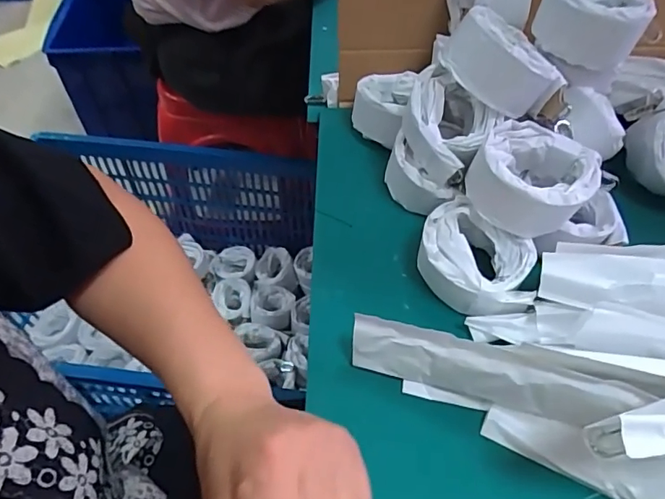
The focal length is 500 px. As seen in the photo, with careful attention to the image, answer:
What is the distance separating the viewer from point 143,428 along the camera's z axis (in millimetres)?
452

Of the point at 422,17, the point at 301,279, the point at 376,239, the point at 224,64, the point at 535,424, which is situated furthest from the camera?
the point at 301,279

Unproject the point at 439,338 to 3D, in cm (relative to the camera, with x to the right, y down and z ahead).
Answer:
(7.8, 6.3, 36.5)

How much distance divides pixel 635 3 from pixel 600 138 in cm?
12.9

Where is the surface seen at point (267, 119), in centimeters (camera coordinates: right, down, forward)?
(-14.5, -29.1, 110.7)

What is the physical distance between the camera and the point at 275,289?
47.31 inches

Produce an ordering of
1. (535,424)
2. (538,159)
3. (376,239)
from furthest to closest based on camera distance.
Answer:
(376,239), (538,159), (535,424)

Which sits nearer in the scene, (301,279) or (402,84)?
(402,84)

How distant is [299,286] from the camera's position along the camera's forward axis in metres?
1.196

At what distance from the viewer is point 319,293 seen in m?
0.449

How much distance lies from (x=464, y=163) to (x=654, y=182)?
228 millimetres

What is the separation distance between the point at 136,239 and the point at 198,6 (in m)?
0.632

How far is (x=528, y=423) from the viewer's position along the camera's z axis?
372mm

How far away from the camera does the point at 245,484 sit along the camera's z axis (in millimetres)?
228

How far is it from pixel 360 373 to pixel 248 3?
25.60 inches

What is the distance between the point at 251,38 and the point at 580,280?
0.761 metres

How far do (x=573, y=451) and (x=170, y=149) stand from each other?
3.091 ft

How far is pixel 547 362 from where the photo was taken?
340mm

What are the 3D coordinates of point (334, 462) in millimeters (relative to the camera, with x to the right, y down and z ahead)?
(1, 99, 246)

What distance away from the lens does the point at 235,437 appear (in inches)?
9.68

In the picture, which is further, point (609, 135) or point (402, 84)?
point (402, 84)

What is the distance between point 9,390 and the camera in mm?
233

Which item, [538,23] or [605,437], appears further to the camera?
[538,23]
